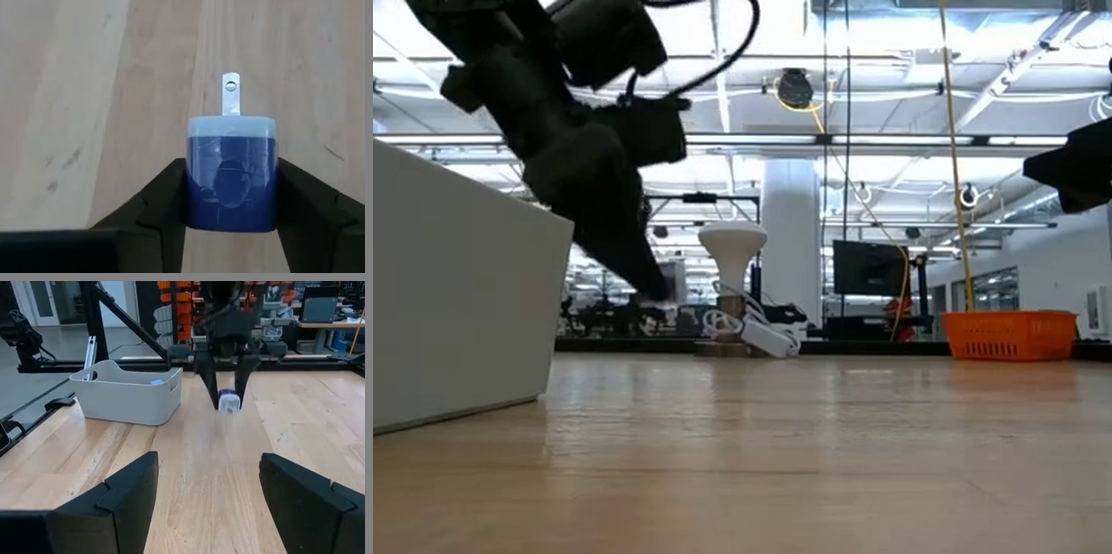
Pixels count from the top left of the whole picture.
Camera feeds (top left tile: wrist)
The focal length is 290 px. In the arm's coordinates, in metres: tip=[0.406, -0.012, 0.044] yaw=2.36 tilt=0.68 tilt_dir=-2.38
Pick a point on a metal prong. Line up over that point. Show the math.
Metal prong: at (231, 98)
Spot straight below the gripper: (225, 167)
Gap right in the image ≈ 0.001 m
Gap up in the image ≈ 0.020 m
Image right, in the arm's axes = (cos(yaw), sin(yaw)) = (cos(2.36), sin(2.36)) = (-0.710, 0.704)
Image up, in the arm's axes = (-sin(yaw), cos(yaw)) = (-0.704, -0.710)
Move = gap right × image right + gap up × image up = 0.001 × (-0.710, 0.704) + 0.020 × (-0.704, -0.710) = (-0.015, -0.013) m
New position = tip + move = (0.406, -0.012) + (-0.015, -0.013) = (0.391, -0.025) m
Length of the move = √((-0.015)² + (-0.013)²) = 0.01985 m
Already lined up (within 0.02 m)? 0.01985 < 0.02, so yes
